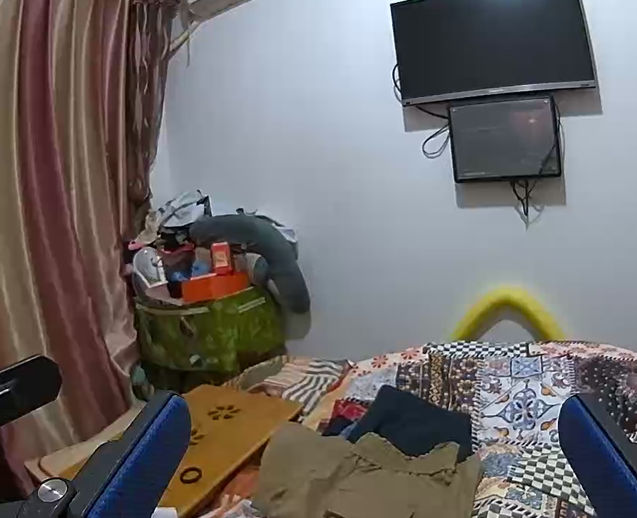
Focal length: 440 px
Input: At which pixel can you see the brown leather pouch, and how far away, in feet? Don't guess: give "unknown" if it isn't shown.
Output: unknown
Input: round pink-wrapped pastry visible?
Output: no
